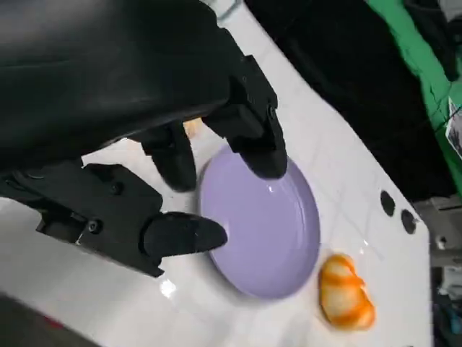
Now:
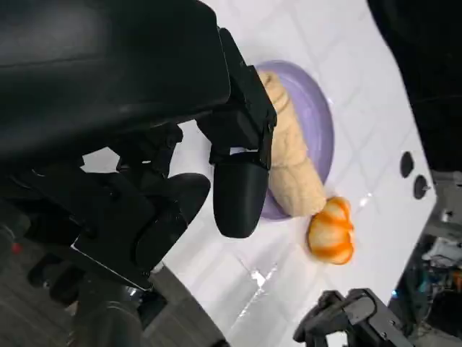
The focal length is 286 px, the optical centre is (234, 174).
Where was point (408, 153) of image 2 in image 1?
[385, 192]
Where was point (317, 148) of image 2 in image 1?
[300, 210]
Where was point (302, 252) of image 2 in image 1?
[322, 326]
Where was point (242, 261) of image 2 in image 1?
out of view
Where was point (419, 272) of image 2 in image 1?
[444, 311]
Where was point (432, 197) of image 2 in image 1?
[424, 229]
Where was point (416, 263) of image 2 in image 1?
[437, 302]
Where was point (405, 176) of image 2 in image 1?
[390, 214]
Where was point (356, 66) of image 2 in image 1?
[310, 127]
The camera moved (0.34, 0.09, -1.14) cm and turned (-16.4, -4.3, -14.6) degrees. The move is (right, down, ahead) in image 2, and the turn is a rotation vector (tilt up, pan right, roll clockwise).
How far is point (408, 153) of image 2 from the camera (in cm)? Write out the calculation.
Same point in image 1: (385, 192)
Lens distortion: small
Without the rotation = (385, 192) rotated by (16.4, 4.3, 14.6) degrees = (415, 152)
Disparity in x = 415 - 408 = 7 px, too small to triangulate
Depth by eye ~ 60.4 cm
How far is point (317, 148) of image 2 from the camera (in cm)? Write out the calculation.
Same point in image 1: (300, 210)
Lens distortion: small
Without the rotation = (300, 210) rotated by (16.4, 4.3, 14.6) degrees = (322, 147)
Disparity in x = 322 - 317 = 5 px, too small to triangulate
Depth by eye ~ 41.4 cm
